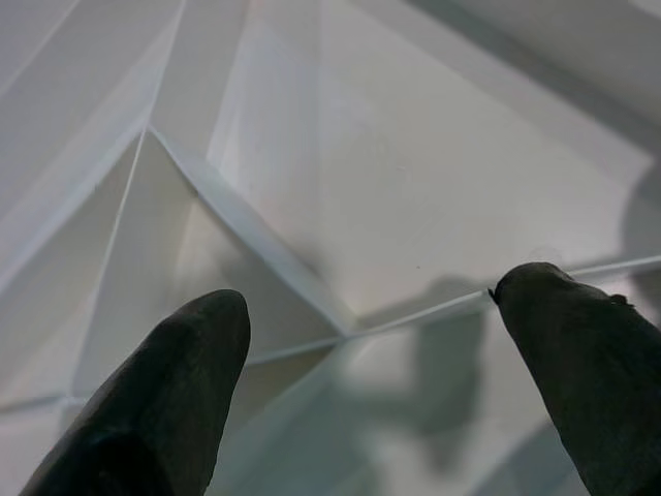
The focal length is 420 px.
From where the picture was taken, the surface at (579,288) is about 0.082m away.
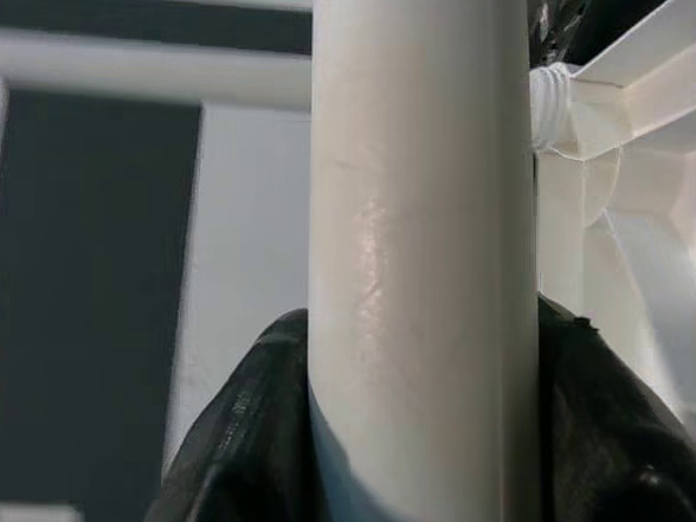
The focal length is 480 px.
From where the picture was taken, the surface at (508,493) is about 0.065m away.
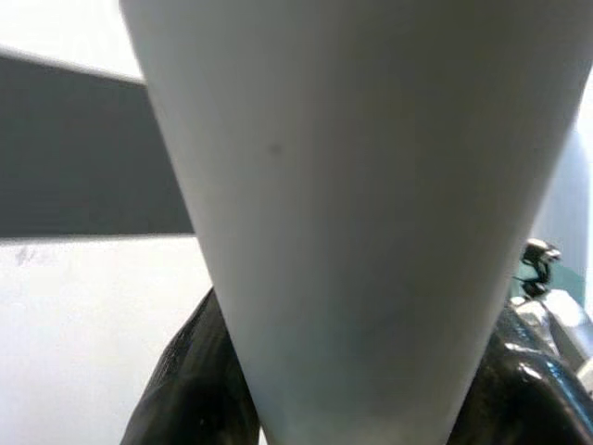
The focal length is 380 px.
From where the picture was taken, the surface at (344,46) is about 0.035m away.
